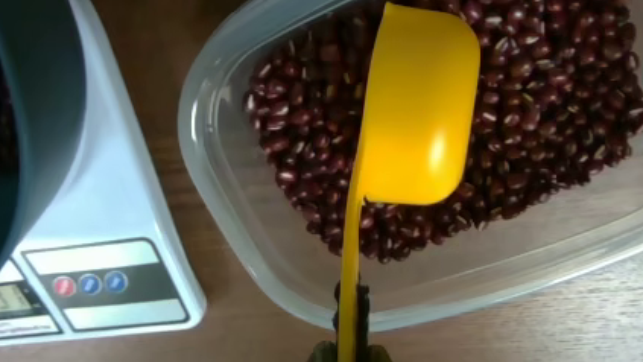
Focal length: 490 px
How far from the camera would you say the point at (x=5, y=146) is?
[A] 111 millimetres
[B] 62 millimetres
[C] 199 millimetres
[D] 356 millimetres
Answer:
C
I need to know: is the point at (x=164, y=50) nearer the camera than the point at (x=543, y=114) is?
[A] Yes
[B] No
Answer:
B
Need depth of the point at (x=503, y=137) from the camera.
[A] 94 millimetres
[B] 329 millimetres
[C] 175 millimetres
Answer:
C
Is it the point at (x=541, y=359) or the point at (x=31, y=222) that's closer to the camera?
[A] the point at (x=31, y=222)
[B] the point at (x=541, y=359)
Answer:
A
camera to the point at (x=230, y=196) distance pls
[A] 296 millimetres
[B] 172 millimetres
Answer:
B
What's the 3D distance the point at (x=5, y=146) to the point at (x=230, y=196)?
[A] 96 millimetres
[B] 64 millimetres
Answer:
A
